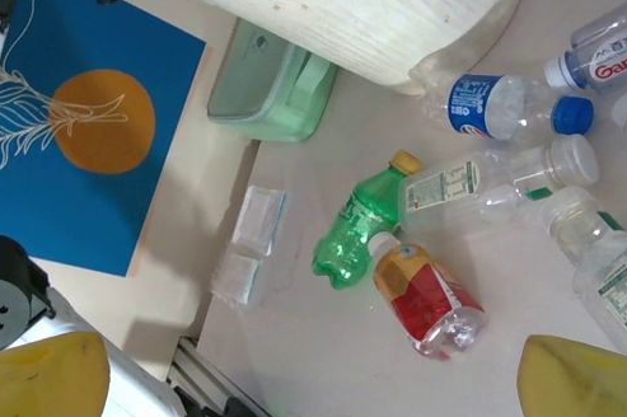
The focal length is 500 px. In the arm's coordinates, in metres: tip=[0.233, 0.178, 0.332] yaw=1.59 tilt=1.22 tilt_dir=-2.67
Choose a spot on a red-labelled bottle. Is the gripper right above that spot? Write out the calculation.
Red-labelled bottle: at (427, 304)
Spot straight below the gripper: right of the picture
Error right in the picture ≈ -0.170 m
Error up in the picture ≈ 0.103 m
Picture right, in the arm's axes = (cos(yaw), sin(yaw)) = (cos(1.59), sin(1.59)) = (-0.019, 1.000)
Picture up, in the arm's axes = (-sin(yaw), cos(yaw)) = (-1.000, -0.019)
Move = error right × picture right + error up × picture up = -0.170 × (-0.019, 1.000) + 0.103 × (-1.000, -0.019) = (-0.100, -0.172) m
New position = tip + move = (0.233, 0.178) + (-0.100, -0.172) = (0.133, 0.006) m
Distance to move = √((-0.100)² + (-0.172)²) = 0.199 m
Lined up (within 0.02 m)? 0.199 ≥ 0.02, so no
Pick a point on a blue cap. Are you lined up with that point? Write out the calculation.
Blue cap: at (574, 115)
Spot straight below the gripper: right of the picture
Error right in the picture ≈ -0.029 m
Error up in the picture ≈ 0.224 m
Picture right, in the arm's axes = (cos(yaw), sin(yaw)) = (cos(1.59), sin(1.59)) = (-0.019, 1.000)
Picture up, in the arm's axes = (-sin(yaw), cos(yaw)) = (-1.000, -0.019)
Move = error right × picture right + error up × picture up = -0.029 × (-0.019, 1.000) + 0.224 × (-1.000, -0.019) = (-0.223, -0.033) m
New position = tip + move = (0.233, 0.178) + (-0.223, -0.033) = (0.010, 0.145) m
Distance to move = √((-0.223)² + (-0.033)²) = 0.225 m
Lined up (within 0.02 m)? 0.225 ≥ 0.02, so no
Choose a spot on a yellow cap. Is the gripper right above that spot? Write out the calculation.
Yellow cap: at (407, 163)
Spot straight below the gripper: right of the picture
Error right in the picture ≈ -0.187 m
Error up in the picture ≈ 0.255 m
Picture right, in the arm's axes = (cos(yaw), sin(yaw)) = (cos(1.59), sin(1.59)) = (-0.019, 1.000)
Picture up, in the arm's axes = (-sin(yaw), cos(yaw)) = (-1.000, -0.019)
Move = error right × picture right + error up × picture up = -0.187 × (-0.019, 1.000) + 0.255 × (-1.000, -0.019) = (-0.251, -0.192) m
New position = tip + move = (0.233, 0.178) + (-0.251, -0.192) = (-0.018, -0.014) m
Distance to move = √((-0.251)² + (-0.192)²) = 0.316 m
Lined up (within 0.02 m)? 0.316 ≥ 0.02, so no
